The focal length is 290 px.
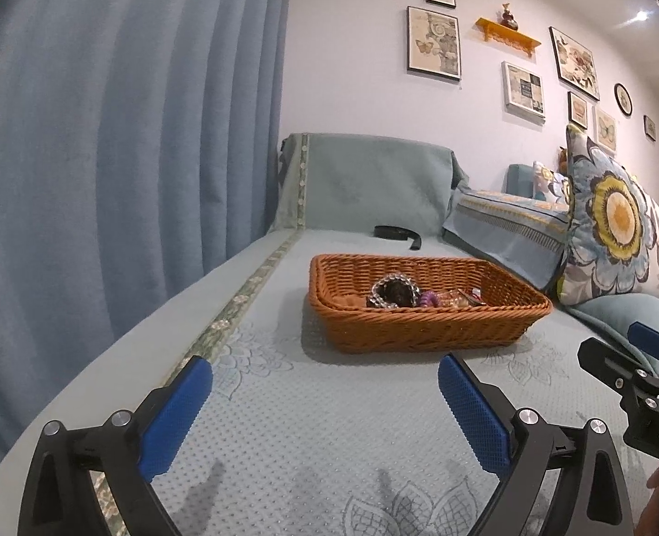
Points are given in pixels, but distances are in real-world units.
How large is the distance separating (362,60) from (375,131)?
41.1 cm

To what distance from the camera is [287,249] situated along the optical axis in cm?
77.2

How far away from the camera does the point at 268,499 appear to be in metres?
0.125

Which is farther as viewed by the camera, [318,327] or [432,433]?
[318,327]

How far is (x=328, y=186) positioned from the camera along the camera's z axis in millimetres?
1204

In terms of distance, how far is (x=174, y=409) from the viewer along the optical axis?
2.93 inches

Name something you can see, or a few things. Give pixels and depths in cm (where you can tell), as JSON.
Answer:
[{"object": "flowered cushion", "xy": [615, 222]}, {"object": "brown wicker basket", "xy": [424, 326], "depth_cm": 26.3}, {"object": "purple coil hair tie", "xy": [430, 299]}, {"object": "blue curtain", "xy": [117, 133], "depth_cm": 33.5}, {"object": "black band", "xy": [396, 233]}, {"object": "clear beaded bracelet", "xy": [392, 291]}]

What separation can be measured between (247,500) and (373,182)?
3.978 feet

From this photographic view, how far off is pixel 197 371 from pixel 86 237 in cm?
37.1

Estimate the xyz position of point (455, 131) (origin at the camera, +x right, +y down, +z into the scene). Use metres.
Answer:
(0.657, -0.715, 1.268)

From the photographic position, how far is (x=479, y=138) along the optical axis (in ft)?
4.162

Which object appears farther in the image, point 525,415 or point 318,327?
point 318,327

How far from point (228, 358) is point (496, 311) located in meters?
0.274

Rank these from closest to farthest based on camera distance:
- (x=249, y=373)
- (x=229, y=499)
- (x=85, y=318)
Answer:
(x=229, y=499) < (x=249, y=373) < (x=85, y=318)

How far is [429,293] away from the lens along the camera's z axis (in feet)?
0.992

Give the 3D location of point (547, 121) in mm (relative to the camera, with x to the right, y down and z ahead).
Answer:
(1327, -906, 1192)

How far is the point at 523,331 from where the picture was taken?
280 mm

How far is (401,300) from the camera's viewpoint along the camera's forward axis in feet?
1.038
